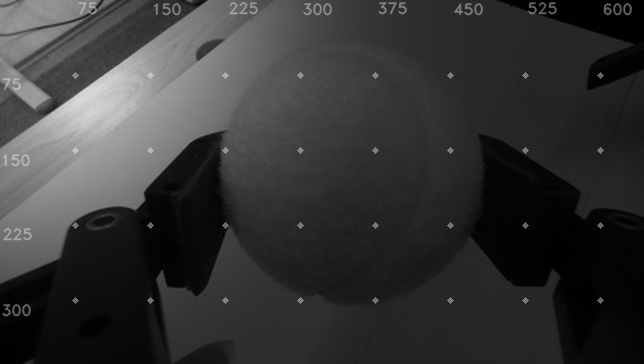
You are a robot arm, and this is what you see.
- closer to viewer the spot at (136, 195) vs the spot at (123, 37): spot at (136, 195)
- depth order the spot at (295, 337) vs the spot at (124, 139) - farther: spot at (124, 139)
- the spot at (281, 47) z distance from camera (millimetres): 379
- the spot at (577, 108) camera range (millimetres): 324
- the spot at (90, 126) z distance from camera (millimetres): 353
